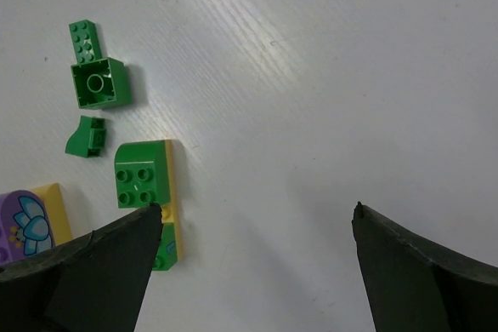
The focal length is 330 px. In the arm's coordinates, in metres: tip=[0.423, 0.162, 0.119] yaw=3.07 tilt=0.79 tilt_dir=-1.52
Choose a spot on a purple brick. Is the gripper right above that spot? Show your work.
Purple brick: at (19, 231)
Going straight down, the gripper lands at: (279, 182)
Offset right in the image: about -0.182 m
Offset up in the image: about -0.032 m
Image right, in the arm's axes = (cos(yaw), sin(yaw)) = (cos(3.07), sin(3.07)) = (-0.997, 0.072)
Image up, in the arm's axes = (-sin(yaw), cos(yaw)) = (-0.072, -0.997)
Move = offset right * image right + offset up * image up = -0.182 * (-0.997, 0.072) + (-0.032) * (-0.072, -0.997) = (0.184, 0.019) m
New position = tip + move = (0.423, 0.162) + (0.184, 0.019) = (0.607, 0.181) m
Length of the move = sqrt(0.184^2 + 0.019^2) = 0.185 m
Lined up (within 0.02 m)? 0.185 >= 0.02, so no
